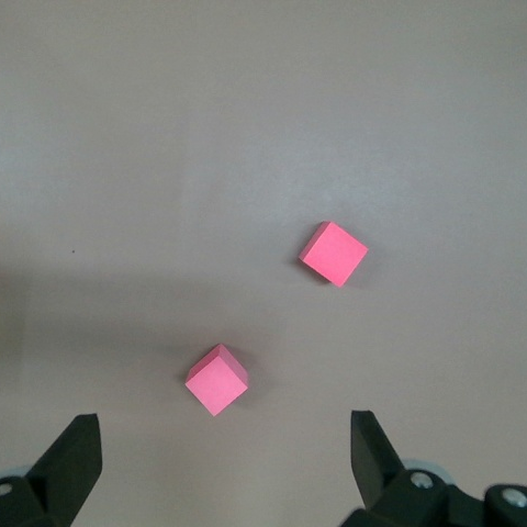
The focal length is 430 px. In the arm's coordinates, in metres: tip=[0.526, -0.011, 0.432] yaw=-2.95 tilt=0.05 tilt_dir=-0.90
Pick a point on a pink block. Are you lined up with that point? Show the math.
Pink block: at (219, 379)
Where the gripper would land: (250, 285)
Error right in the picture ≈ -0.041 m
Error up in the picture ≈ -0.114 m
Picture right, in the arm's axes = (cos(yaw), sin(yaw)) = (cos(-2.95), sin(-2.95)) = (-0.982, -0.190)
Picture up, in the arm's axes = (-sin(yaw), cos(yaw)) = (0.190, -0.982)
Move = error right × picture right + error up × picture up = -0.041 × (-0.982, -0.190) + (-0.114) × (0.190, -0.982) = (0.019, 0.120) m
New position = tip + move = (0.526, -0.011) + (0.019, 0.120) = (0.545, 0.109) m
Distance to move = √(0.019² + 0.120²) = 0.121 m
Lined up (within 0.02 m)? 0.121 ≥ 0.02, so no
